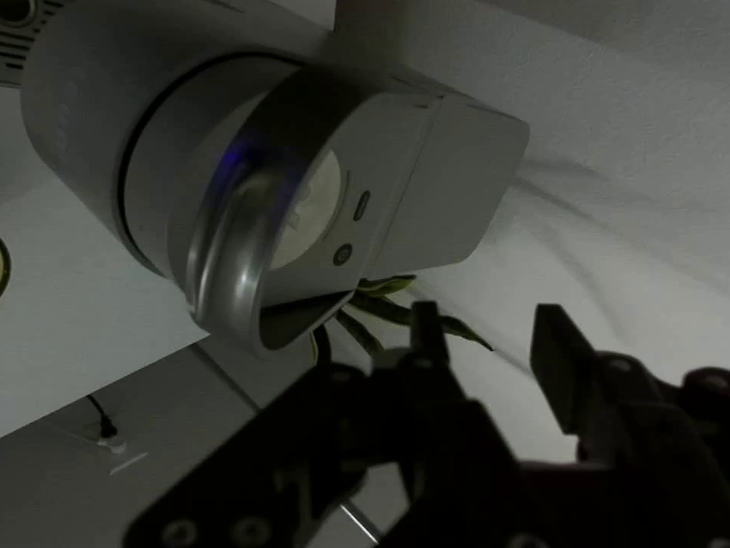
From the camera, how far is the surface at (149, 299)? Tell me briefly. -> 66.9 cm or so.
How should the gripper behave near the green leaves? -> It should move gently and avoid squeezing or bending the leaves.
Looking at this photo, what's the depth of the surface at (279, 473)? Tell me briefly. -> Estimated at 9.1 cm.
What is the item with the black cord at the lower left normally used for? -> Supplying electrical power.
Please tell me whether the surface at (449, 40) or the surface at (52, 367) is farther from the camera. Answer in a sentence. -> The surface at (449, 40) is further.
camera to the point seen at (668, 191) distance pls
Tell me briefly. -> Approximately 57.9 cm.
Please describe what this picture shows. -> A dimly lit, tilted view shows a grey appliance with a shiny curved metal part, green leaves behind it, pale surfaces around it, and dark gripper jaws in the foreground.
